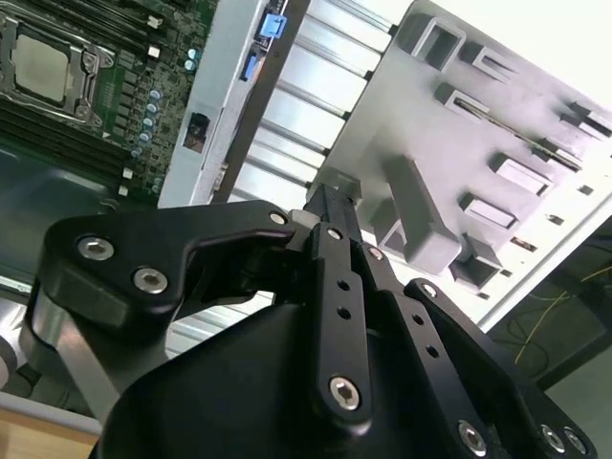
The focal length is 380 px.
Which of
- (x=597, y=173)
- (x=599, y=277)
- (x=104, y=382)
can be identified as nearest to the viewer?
(x=104, y=382)

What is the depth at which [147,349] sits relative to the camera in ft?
0.239

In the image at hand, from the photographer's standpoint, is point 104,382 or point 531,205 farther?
point 531,205

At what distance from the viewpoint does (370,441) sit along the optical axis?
6.6cm

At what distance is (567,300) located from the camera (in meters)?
1.529

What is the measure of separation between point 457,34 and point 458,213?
0.588 ft

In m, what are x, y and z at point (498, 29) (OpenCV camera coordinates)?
(0.158, -0.160, 0.304)

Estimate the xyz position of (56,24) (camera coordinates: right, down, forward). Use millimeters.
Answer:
(-196, -160, 297)

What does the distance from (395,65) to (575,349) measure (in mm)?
1918

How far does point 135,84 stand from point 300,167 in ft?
0.538

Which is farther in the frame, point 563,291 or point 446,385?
point 563,291

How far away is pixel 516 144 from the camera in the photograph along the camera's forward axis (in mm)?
348

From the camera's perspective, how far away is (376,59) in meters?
0.321

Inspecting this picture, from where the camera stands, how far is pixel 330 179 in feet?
1.207

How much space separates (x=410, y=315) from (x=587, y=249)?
1590mm

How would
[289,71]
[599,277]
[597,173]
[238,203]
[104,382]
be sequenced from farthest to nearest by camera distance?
[599,277] → [597,173] → [289,71] → [238,203] → [104,382]

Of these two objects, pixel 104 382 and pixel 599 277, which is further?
pixel 599 277

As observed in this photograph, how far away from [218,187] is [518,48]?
288mm

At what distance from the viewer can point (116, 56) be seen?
30.9 cm

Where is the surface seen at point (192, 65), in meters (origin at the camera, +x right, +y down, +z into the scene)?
(-0.090, -0.130, 0.304)

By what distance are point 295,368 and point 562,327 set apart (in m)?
1.948

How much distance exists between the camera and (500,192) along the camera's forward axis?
374 millimetres

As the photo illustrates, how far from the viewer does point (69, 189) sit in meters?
0.355
